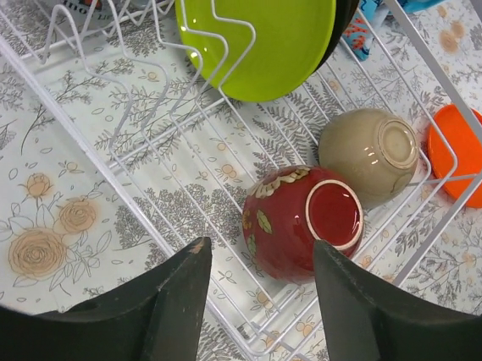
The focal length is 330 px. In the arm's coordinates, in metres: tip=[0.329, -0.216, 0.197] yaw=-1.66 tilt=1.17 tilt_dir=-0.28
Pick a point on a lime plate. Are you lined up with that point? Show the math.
Lime plate: at (294, 29)
Going straight down, the gripper lands at: (188, 268)
Error right in the image ≈ 0.059 m
Error up in the image ≈ 0.199 m
Image right, in the arm's axes = (cos(yaw), sin(yaw)) = (cos(-1.66), sin(-1.66)) = (-0.089, -0.996)
Image up, in the arm's axes = (-sin(yaw), cos(yaw)) = (0.996, -0.089)
Move = error right · image right + error up · image up = 0.059 · (-0.089, -0.996) + 0.199 · (0.996, -0.089) = (0.193, -0.076) m
Target = tip + move = (0.329, -0.216) + (0.193, -0.076) = (0.522, -0.292) m
Distance to move = √(0.193² + (-0.076)²) = 0.207 m
Lined up (within 0.02 m)? 0.207 ≥ 0.02, so no
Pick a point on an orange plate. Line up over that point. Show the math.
Orange plate: at (451, 122)
Going straight down, the gripper lands at: (188, 268)
Error right in the image ≈ 0.355 m
Error up in the image ≈ 0.215 m
Image right, in the arm's axes = (cos(yaw), sin(yaw)) = (cos(-1.66), sin(-1.66)) = (-0.089, -0.996)
Image up, in the arm's axes = (-sin(yaw), cos(yaw)) = (0.996, -0.089)
Move = error right · image right + error up · image up = 0.355 · (-0.089, -0.996) + 0.215 · (0.996, -0.089) = (0.183, -0.373) m
Target = tip + move = (0.329, -0.216) + (0.183, -0.373) = (0.512, -0.589) m
Distance to move = √(0.183² + (-0.373)²) = 0.415 m
Lined up already (within 0.02 m)? 0.415 ≥ 0.02, so no
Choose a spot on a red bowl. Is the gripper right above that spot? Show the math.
Red bowl: at (298, 206)
Going straight down, the gripper lands at: (188, 268)
Error right in the image ≈ 0.067 m
Error up in the image ≈ 0.045 m
Image right, in the arm's axes = (cos(yaw), sin(yaw)) = (cos(-1.66), sin(-1.66)) = (-0.089, -0.996)
Image up, in the arm's axes = (-sin(yaw), cos(yaw)) = (0.996, -0.089)
Move = error right · image right + error up · image up = 0.067 · (-0.089, -0.996) + 0.045 · (0.996, -0.089) = (0.039, -0.071) m
Target = tip + move = (0.329, -0.216) + (0.039, -0.071) = (0.368, -0.287) m
Distance to move = √(0.039² + (-0.071)²) = 0.081 m
Lined up (within 0.02 m)? 0.081 ≥ 0.02, so no
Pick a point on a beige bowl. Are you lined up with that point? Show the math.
Beige bowl: at (368, 145)
Going straight down, the gripper lands at: (188, 268)
Error right in the image ≈ 0.148 m
Error up in the image ≈ 0.116 m
Image right, in the arm's axes = (cos(yaw), sin(yaw)) = (cos(-1.66), sin(-1.66)) = (-0.089, -0.996)
Image up, in the arm's axes = (-sin(yaw), cos(yaw)) = (0.996, -0.089)
Move = error right · image right + error up · image up = 0.148 · (-0.089, -0.996) + 0.116 · (0.996, -0.089) = (0.102, -0.158) m
Target = tip + move = (0.329, -0.216) + (0.102, -0.158) = (0.431, -0.374) m
Distance to move = √(0.102² + (-0.158)²) = 0.188 m
Lined up (within 0.02 m)? 0.188 ≥ 0.02, so no
